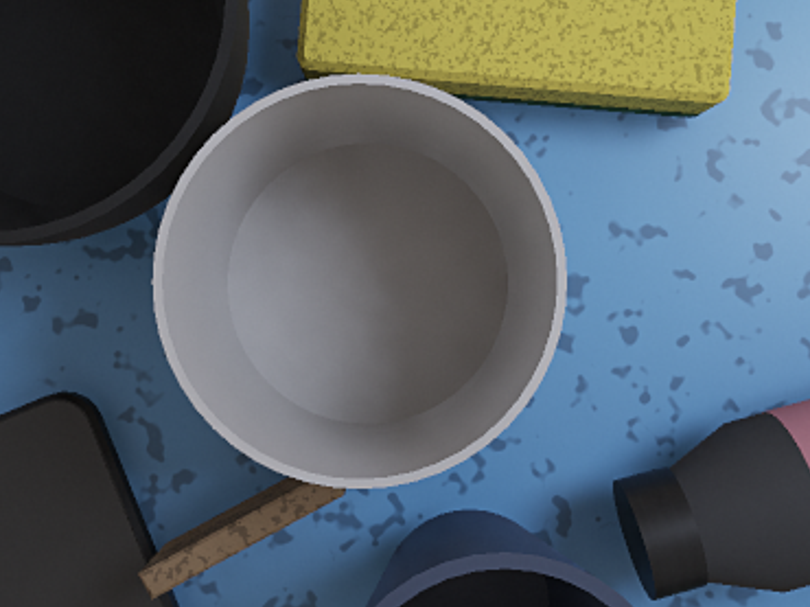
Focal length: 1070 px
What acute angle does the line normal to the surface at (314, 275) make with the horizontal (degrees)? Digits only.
90
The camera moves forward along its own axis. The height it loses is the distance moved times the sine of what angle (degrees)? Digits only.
89
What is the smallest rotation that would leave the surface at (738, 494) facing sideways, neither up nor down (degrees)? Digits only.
56
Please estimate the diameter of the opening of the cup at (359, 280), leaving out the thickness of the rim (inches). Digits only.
3
